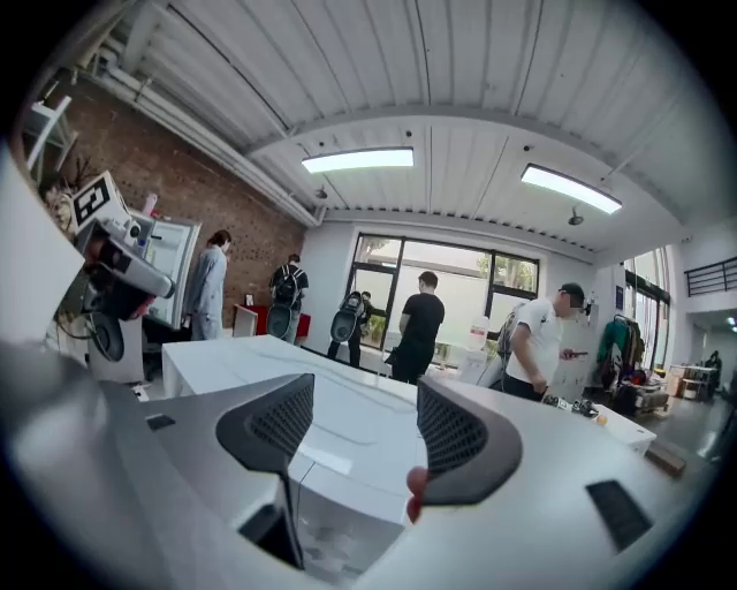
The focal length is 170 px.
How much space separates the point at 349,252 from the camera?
330.7cm

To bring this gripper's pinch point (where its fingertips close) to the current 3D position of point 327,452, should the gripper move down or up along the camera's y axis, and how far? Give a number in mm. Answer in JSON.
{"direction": "down", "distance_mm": 118}

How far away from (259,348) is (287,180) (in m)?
3.15

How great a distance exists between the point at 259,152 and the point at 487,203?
3143 mm

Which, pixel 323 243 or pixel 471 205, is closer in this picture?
pixel 471 205

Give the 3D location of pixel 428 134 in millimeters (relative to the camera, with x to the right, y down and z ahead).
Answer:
(583, -1542, 1302)

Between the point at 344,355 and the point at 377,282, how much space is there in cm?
148.3

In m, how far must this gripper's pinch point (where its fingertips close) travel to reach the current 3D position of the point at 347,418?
0.16

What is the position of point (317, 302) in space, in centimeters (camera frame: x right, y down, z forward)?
(-102.2, 19.8, 335.3)

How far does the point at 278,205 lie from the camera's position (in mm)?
2730

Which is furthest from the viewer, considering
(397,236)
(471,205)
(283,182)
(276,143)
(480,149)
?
(397,236)

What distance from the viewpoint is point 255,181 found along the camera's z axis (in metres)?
1.96

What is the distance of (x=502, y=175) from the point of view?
4.827ft

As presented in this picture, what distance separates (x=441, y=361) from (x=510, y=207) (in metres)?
2.69

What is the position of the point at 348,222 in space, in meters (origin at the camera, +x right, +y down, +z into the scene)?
(-0.421, -1.409, 3.380)

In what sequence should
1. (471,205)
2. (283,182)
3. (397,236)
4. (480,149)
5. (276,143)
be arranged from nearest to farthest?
(480,149) → (276,143) → (471,205) → (283,182) → (397,236)

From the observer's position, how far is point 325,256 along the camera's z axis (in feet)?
11.26

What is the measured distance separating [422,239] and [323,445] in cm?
340.8

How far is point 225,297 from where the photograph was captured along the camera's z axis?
2.19 metres

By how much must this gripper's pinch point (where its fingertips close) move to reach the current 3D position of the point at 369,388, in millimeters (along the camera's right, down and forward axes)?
(7, 133, 205)

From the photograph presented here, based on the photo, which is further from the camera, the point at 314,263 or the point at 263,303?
the point at 314,263

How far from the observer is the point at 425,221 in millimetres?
2797

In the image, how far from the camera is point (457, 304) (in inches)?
113.33

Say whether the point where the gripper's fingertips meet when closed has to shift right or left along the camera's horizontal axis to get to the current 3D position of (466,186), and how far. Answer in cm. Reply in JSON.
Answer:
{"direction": "right", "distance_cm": 126.0}

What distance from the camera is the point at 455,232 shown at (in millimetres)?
2729

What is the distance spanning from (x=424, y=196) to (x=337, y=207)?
1749 millimetres

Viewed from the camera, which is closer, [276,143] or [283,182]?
[276,143]
